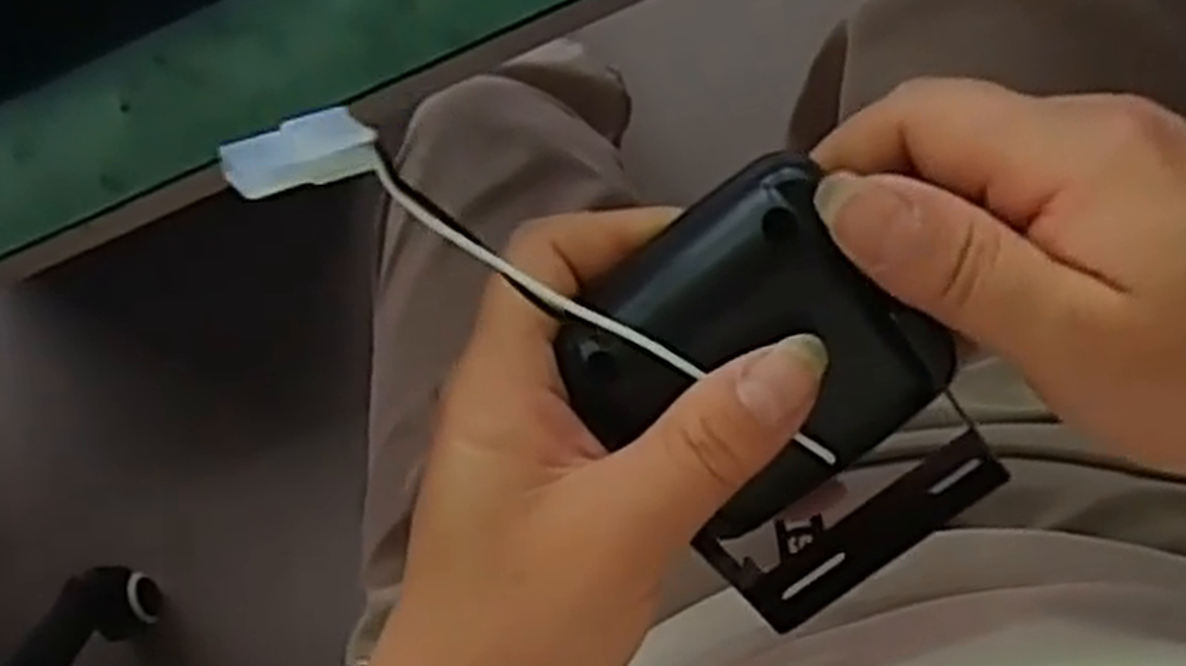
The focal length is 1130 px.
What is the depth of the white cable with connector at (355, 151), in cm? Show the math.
Endpoints: (222, 173), (700, 368)
Physical size ≈ 9.9 cm
Apparent size = √((700 - 222)² + (368 - 173)²) = 516 px
Depth = focal length · physical size / apparent size = 1130 · 9.9 / 516 = 21.7 cm
